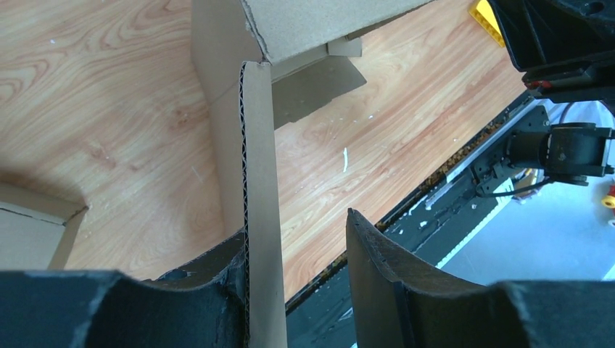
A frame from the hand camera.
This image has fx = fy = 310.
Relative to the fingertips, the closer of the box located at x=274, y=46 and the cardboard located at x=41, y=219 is the box.
